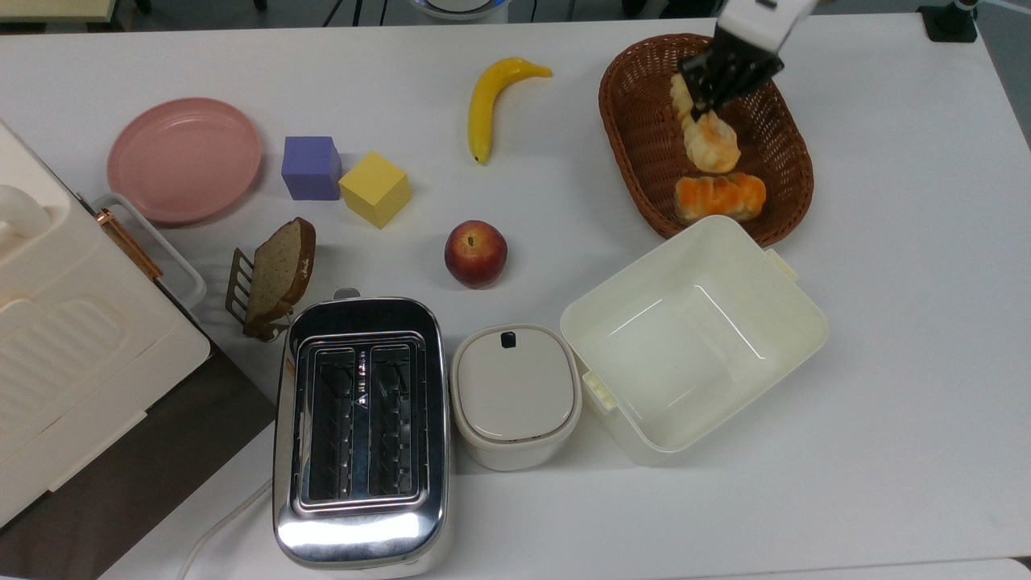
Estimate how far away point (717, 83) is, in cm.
82.5
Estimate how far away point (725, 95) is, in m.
0.852
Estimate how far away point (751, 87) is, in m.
0.849
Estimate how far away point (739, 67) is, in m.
0.810
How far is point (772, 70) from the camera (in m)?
0.831
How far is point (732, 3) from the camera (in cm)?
68.2
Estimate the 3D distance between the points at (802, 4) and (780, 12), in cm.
2.5
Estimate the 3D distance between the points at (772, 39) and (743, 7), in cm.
4.1
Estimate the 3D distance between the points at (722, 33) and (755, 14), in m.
0.091
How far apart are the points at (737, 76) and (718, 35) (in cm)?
7.0
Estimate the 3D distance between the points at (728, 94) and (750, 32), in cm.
16.7
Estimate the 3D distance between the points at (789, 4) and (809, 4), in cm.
2.6
